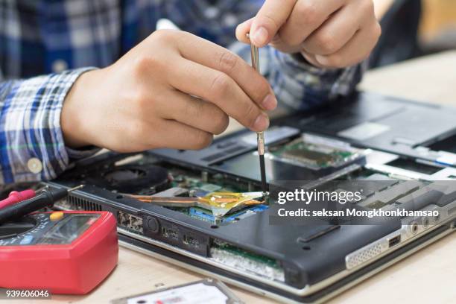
**Find the depth of the screwdriver at (258, 133). Reply in plain English.**
Relative to the camera, the screwdriver at (258, 133) sits at a depth of 0.897 m.

**In the real world, how long is the screwdriver at (258, 133)? Reply in plain English.**
Measured along its longest side, the screwdriver at (258, 133) is about 0.142 m.

